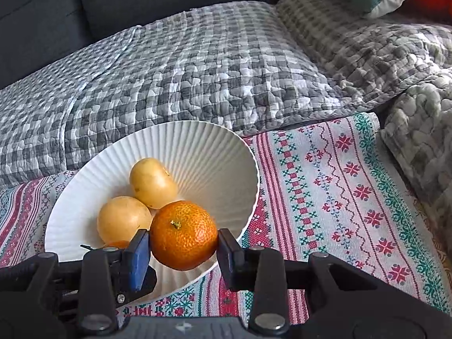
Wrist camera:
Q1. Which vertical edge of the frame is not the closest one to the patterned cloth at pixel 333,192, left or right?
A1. left

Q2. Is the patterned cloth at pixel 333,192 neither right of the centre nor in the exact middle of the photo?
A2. no

